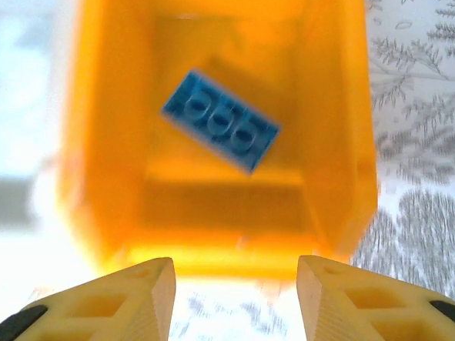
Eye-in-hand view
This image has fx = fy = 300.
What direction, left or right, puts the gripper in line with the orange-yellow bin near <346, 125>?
right
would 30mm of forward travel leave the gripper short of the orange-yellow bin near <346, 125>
yes
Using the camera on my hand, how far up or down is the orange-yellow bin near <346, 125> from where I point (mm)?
up by 30
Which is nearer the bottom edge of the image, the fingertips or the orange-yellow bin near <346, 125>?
the fingertips
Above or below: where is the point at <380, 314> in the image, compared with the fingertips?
below
